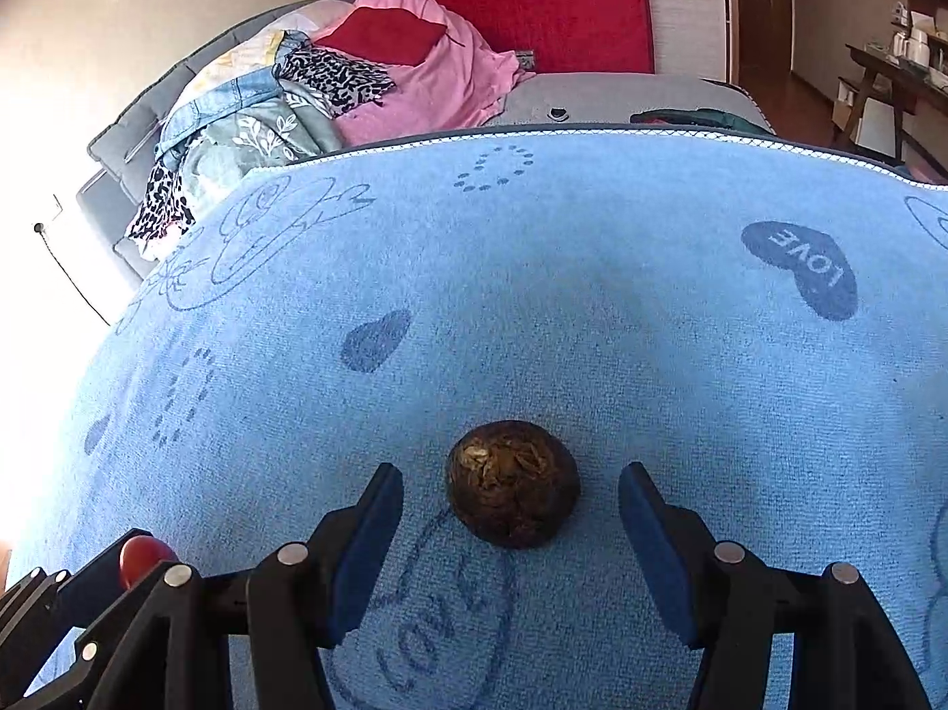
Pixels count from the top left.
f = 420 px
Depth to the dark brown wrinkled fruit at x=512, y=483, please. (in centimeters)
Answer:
roughly 12cm
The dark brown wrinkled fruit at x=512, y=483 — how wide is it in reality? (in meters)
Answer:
roughly 0.04m
